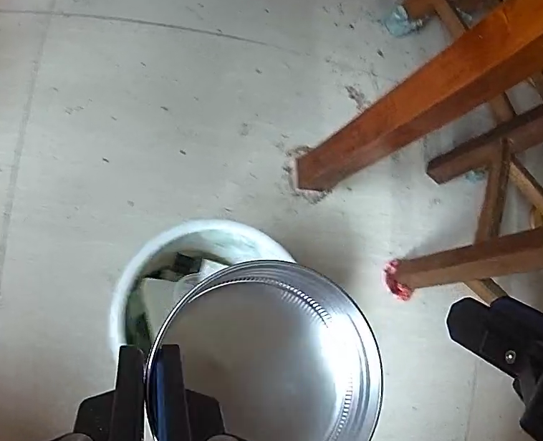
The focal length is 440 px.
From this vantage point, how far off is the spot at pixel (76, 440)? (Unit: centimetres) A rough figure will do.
7 cm
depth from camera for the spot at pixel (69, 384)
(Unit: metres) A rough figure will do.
0.46 m
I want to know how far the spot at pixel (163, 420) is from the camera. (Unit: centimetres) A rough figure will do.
9 cm
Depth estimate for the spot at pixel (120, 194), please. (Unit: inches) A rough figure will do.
21 in
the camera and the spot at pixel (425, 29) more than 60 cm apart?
Yep
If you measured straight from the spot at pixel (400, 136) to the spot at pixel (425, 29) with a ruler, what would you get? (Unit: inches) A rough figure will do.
22 in
